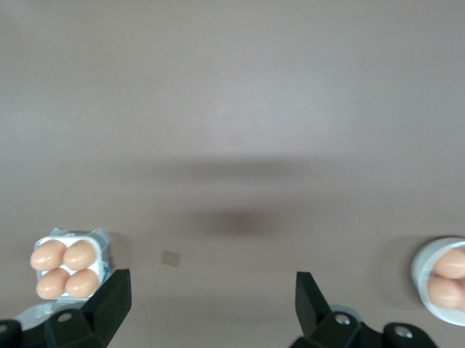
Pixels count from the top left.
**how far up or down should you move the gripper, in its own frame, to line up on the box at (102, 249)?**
8.3 cm down

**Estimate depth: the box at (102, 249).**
Approximately 42.3 cm

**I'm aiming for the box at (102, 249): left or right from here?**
Left

